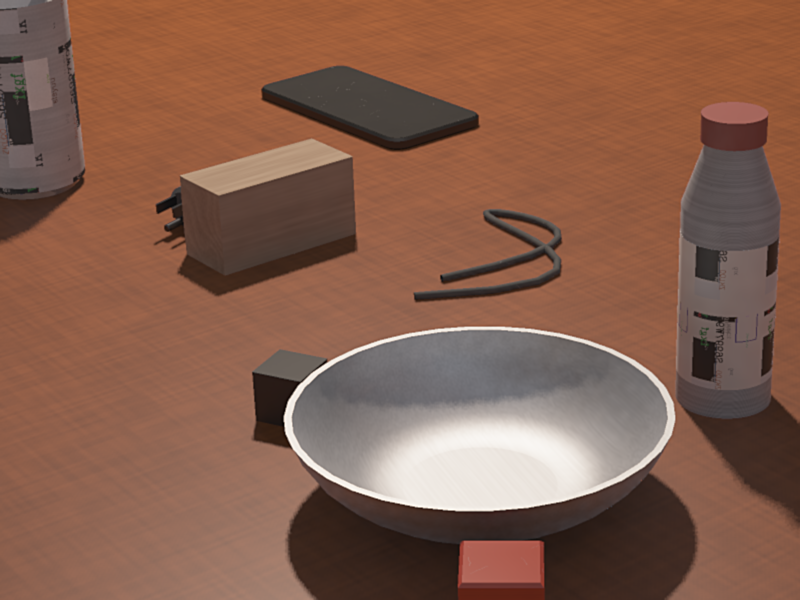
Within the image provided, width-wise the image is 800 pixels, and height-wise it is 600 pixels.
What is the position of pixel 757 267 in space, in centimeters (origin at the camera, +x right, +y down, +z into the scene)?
(16.3, -1.5, 86.5)

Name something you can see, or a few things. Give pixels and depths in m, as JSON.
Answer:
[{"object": "bottle", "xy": [728, 268], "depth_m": 0.864}]

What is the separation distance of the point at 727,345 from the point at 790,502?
0.291ft

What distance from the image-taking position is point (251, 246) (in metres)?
1.074

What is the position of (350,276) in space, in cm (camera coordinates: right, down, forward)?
(-2.8, -1.3, 106.2)

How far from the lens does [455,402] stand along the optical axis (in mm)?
890

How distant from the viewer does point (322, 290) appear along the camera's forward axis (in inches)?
41.17

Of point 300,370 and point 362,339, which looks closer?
point 300,370

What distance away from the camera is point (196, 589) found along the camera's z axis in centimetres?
77.7

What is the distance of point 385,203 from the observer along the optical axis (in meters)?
1.161

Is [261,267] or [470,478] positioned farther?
[261,267]

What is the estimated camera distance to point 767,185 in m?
0.858

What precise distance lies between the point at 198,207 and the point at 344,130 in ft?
0.760

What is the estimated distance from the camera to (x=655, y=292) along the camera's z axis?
1.028 m

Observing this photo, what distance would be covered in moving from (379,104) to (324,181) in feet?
0.748

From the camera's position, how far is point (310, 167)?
3.557ft

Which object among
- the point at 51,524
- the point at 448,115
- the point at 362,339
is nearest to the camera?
the point at 51,524

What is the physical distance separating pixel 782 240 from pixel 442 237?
0.196 meters
